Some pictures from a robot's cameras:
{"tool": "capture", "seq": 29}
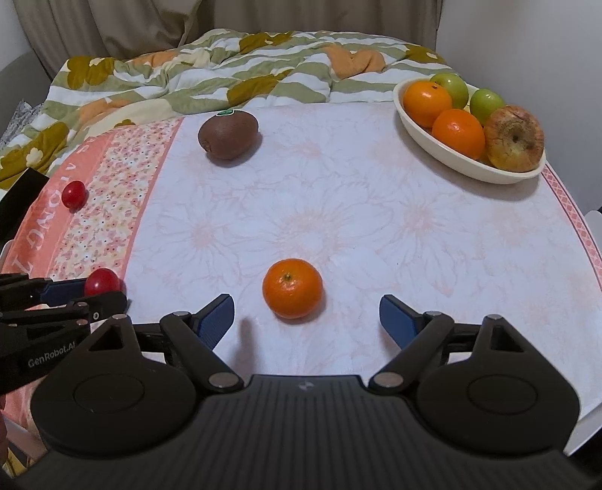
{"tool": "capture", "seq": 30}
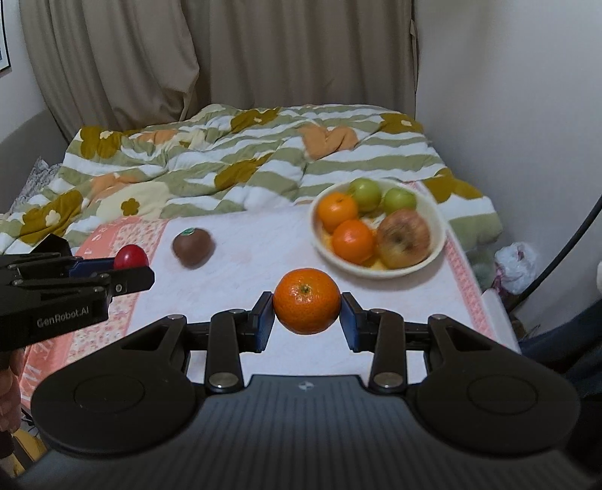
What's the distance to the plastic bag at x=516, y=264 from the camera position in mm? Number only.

649

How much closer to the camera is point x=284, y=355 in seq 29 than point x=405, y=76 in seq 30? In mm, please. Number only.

1071

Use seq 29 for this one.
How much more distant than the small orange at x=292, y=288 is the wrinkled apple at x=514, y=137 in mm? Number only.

47

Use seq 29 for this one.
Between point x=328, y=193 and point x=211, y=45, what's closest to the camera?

point x=328, y=193

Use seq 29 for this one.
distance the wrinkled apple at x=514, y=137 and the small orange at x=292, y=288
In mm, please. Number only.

250

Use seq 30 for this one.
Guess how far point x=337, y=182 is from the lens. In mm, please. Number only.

852

